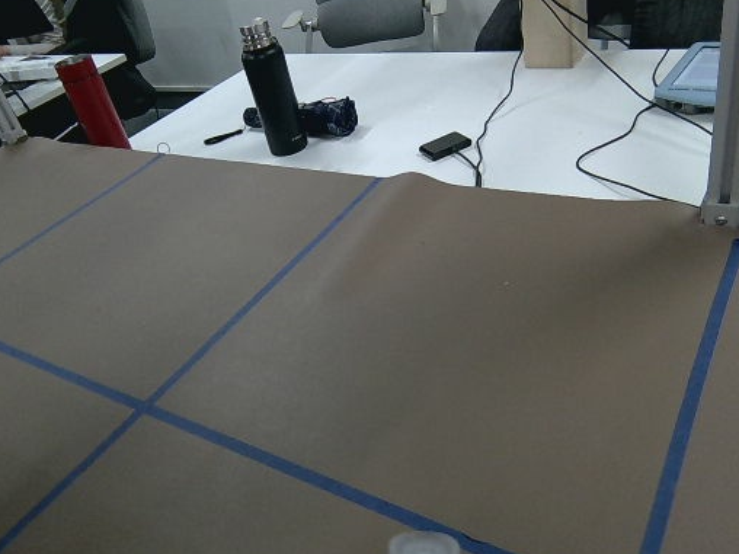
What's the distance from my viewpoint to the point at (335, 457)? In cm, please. 48.8 cm, roughly.
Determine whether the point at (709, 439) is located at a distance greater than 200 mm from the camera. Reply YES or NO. YES
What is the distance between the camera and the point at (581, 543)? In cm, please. Estimated at 39.8 cm.
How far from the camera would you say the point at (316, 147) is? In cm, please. Somewhere near 119.1 cm.
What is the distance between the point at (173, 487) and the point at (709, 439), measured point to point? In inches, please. 14.7 in or so.
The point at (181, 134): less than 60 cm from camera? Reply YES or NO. NO
